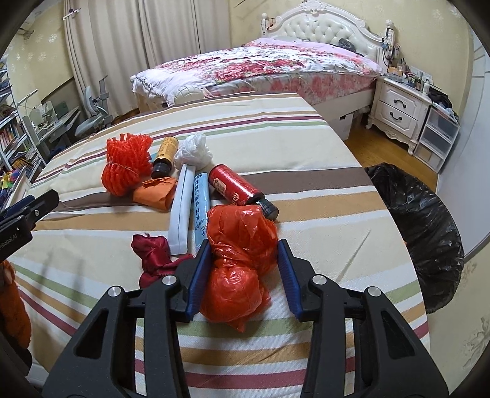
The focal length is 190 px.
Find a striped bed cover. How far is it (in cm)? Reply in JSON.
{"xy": [307, 146], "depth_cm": 21.6}
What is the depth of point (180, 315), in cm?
6.1
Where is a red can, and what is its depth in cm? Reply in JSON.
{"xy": [235, 186], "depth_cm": 15.5}
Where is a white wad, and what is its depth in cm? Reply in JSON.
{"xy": [193, 152], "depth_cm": 17.9}
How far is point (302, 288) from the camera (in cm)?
7.3
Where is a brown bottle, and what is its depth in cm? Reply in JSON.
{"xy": [165, 155], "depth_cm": 20.0}
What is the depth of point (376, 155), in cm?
118.3
